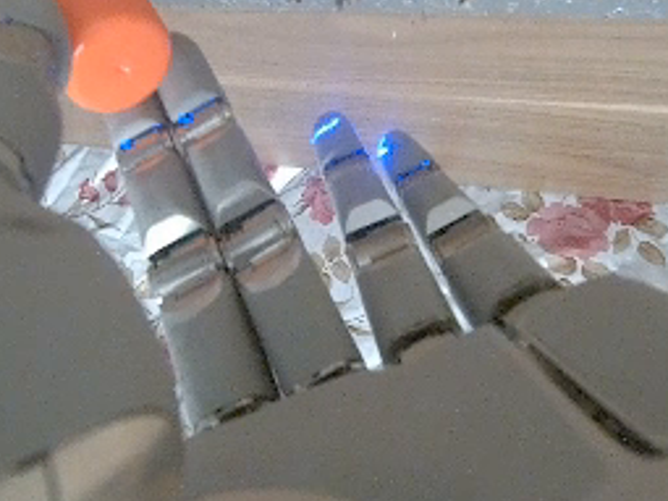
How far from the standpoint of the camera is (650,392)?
0.213 ft

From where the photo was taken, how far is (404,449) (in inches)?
2.50

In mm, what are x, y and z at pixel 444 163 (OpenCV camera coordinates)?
(87, -64, 472)

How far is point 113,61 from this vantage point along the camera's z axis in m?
0.134

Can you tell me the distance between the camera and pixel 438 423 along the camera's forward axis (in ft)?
0.215

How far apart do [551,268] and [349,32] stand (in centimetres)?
26.0

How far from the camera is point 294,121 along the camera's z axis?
0.438 m

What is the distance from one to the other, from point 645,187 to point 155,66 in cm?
41.1

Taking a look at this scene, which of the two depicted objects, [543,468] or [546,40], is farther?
[546,40]

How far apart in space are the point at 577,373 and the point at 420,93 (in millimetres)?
310

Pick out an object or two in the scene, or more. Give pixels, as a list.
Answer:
- orange cap (113, 24)

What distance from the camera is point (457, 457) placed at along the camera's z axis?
6.2 cm

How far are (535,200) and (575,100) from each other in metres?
0.163

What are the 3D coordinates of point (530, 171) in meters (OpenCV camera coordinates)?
(0.149, -0.056, 0.451)

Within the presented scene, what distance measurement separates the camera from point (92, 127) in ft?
1.747

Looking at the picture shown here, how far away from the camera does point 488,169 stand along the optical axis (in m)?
0.466
